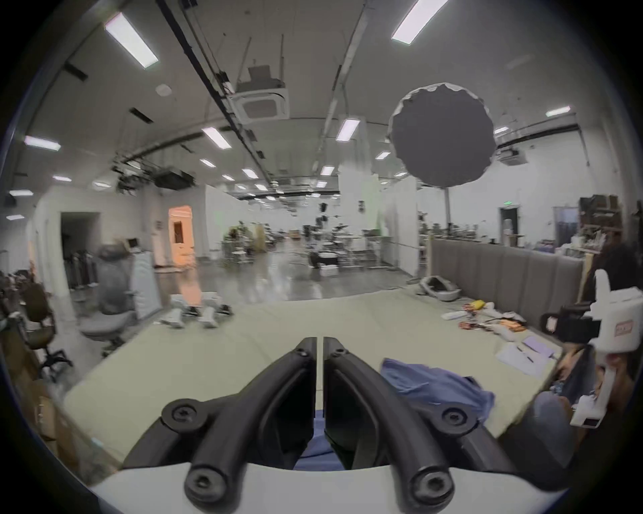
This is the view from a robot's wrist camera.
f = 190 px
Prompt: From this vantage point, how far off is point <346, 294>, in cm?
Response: 269

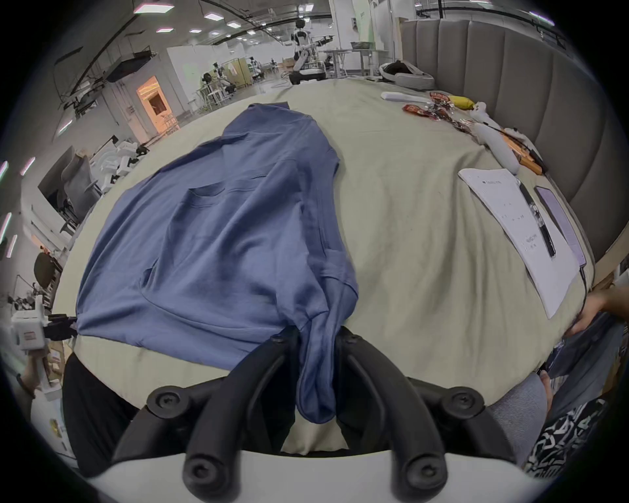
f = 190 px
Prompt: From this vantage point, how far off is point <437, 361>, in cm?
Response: 9

